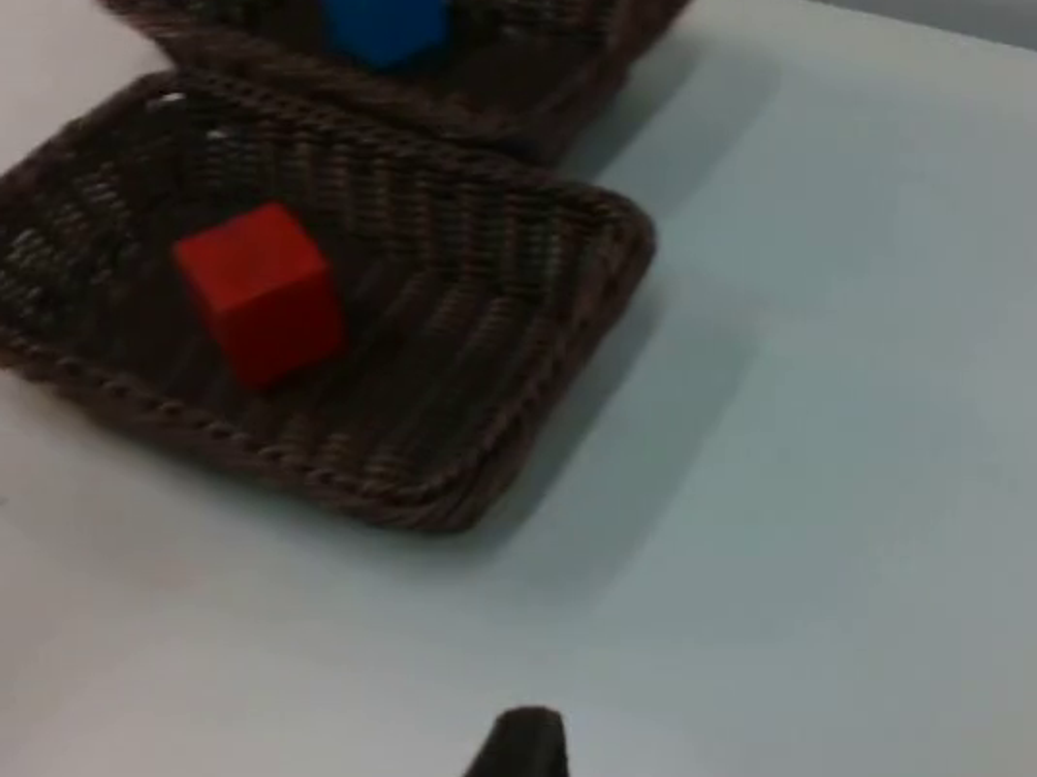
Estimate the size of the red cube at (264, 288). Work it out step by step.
Physical span ≈ 6.8 cm
Opposite edges: (232, 219), (301, 366)
Apparent span = √((301 - 232)² + (366 - 219)²) = 162 px
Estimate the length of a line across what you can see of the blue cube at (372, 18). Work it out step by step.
Physical span ≈ 6.6 cm
Opposite edges: (328, 18), (446, 18)
Apparent span = 446 - 328 = 118 px
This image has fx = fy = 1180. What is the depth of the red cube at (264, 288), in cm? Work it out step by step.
Depth = focal length · physical span / apparent span = 1180 · 6.8 / 162 = 49.5 cm
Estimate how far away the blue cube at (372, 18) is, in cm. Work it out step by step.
Depth = focal length · physical span / apparent span = 1180 · 6.6 / 118 = 66.0 cm
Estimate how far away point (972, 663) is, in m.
0.44
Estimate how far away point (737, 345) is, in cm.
54.7
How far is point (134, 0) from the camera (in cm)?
61.9
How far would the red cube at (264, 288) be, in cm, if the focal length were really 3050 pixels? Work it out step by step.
Depth = focal length · physical span / apparent span = 3050 · 6.8 / 162 = 128.0 cm
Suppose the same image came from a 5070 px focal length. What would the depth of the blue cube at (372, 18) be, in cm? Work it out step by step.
Depth = focal length · physical span / apparent span = 5070 · 6.6 / 118 = 283.6 cm
